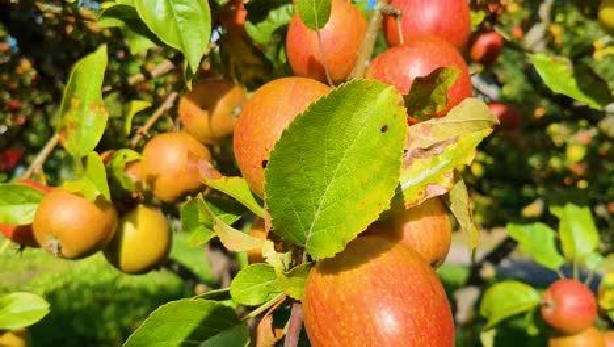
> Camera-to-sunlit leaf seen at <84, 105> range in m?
0.630 m.
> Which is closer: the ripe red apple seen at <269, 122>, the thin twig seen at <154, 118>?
The ripe red apple.
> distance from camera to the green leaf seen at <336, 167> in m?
0.436 m.
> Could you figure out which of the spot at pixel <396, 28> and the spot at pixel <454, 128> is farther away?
The spot at pixel <396, 28>.
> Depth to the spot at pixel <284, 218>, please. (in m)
0.449 m.
